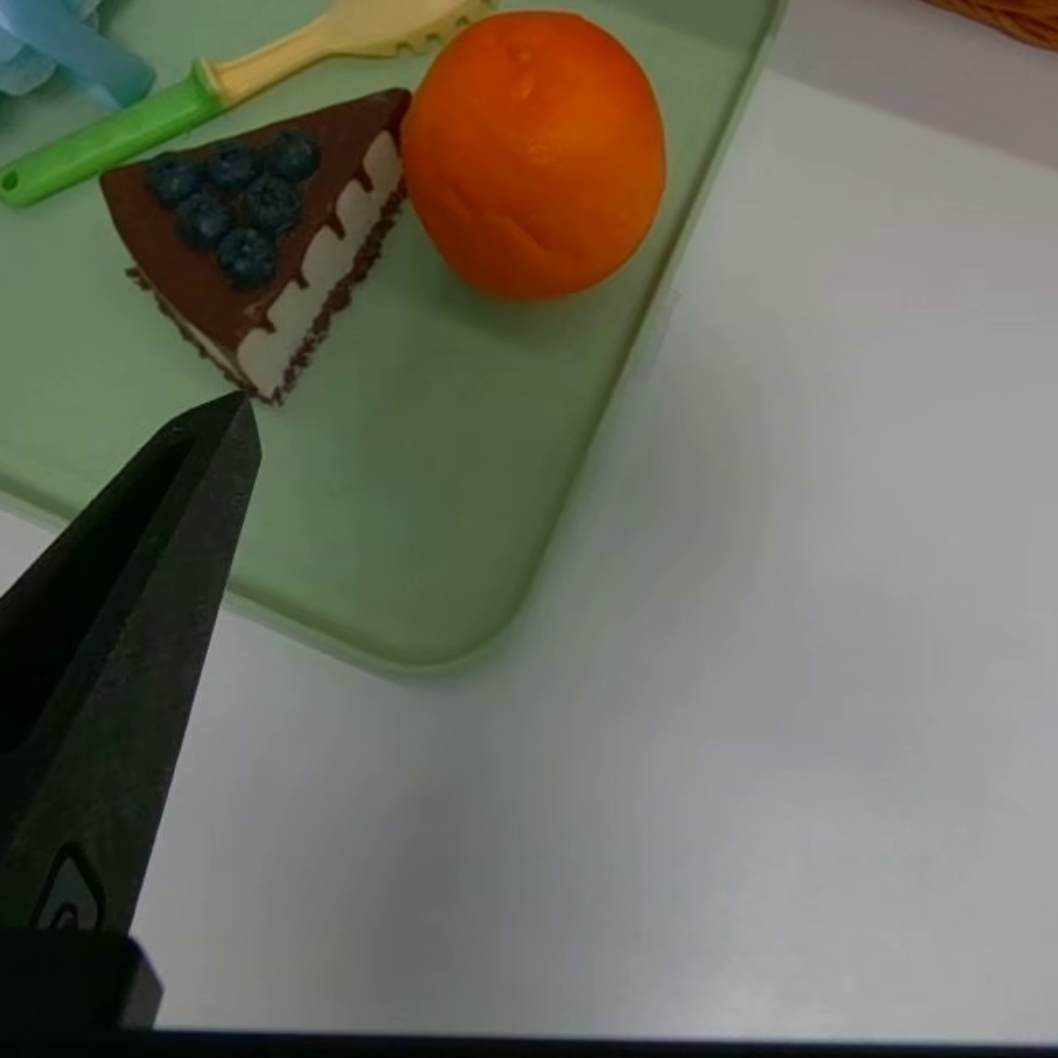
Question: If the image is rotated 180 degrees, which side of the orange at (531, 124) does the cake end up on: left or right?
Answer: right

Question: Sliding the orange at (531, 124) toward the cake? Push it right or left, as the camera sees it?
Answer: left

Question: Which way should I slide the picture under the crop box to centre the green tray at (17, 371), right or left?
Answer: right

